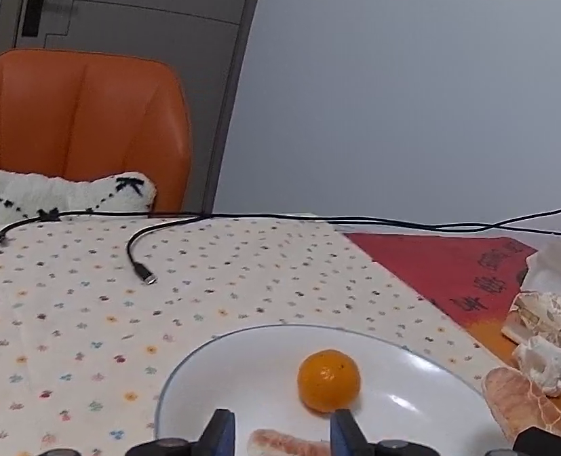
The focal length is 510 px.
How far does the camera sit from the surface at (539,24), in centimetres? From the viewpoint of this photo, the surface at (539,24) is 85.3 cm away.
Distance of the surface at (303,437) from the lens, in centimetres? The surface at (303,437) is at a depth of 27.0 cm.
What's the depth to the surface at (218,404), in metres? Relative to the camera, the surface at (218,404) sits at a depth of 0.261 m.
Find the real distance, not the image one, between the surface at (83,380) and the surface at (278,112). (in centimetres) Measured point to point, the surface at (83,380) and the surface at (278,112) are 140.5 cm apart.
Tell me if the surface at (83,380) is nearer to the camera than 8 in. No
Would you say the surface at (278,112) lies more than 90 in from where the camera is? No
